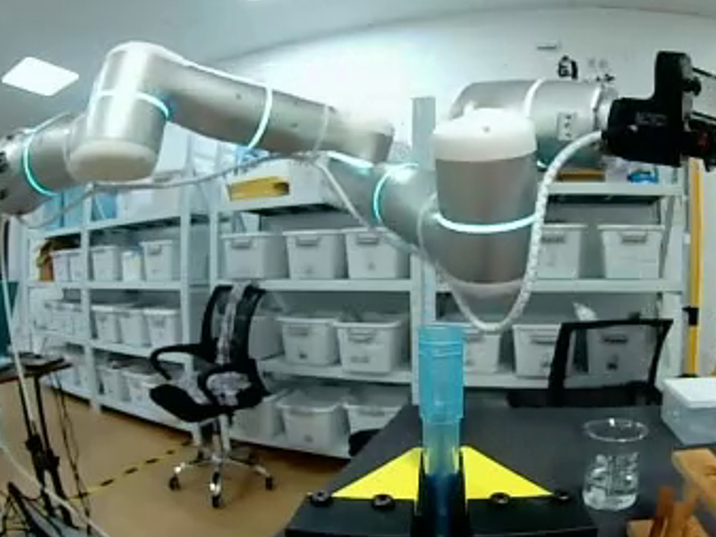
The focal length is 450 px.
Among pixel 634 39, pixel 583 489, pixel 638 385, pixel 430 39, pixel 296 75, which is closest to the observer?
pixel 583 489

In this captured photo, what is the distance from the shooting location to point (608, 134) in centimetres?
36.6

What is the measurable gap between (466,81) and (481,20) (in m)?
0.452

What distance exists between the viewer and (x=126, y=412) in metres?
2.948

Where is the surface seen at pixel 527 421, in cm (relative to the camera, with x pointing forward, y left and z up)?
(64.6, -26.4, -24.4)

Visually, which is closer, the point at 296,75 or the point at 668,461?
the point at 668,461

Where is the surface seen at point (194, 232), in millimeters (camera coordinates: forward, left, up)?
(2645, 1018, 227)

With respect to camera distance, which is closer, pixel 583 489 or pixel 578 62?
pixel 583 489

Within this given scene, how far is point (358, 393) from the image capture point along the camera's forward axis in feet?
7.511

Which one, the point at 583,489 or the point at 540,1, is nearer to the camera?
the point at 583,489

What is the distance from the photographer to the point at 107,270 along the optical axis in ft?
9.246

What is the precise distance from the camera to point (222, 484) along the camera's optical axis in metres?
1.921

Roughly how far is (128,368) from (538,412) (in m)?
2.966

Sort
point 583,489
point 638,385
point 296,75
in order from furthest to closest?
point 296,75 → point 638,385 → point 583,489

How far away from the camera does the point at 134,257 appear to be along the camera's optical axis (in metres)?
2.706

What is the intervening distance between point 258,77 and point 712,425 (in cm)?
322.4

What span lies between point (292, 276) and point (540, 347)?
4.011ft

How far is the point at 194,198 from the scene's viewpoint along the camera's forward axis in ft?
8.459

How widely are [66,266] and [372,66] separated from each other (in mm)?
2797

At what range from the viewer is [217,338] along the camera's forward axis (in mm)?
2128

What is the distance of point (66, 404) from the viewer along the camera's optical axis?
3.023m

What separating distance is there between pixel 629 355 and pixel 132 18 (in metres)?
3.353

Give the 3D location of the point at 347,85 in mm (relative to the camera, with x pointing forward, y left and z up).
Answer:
(2689, 102, 1153)
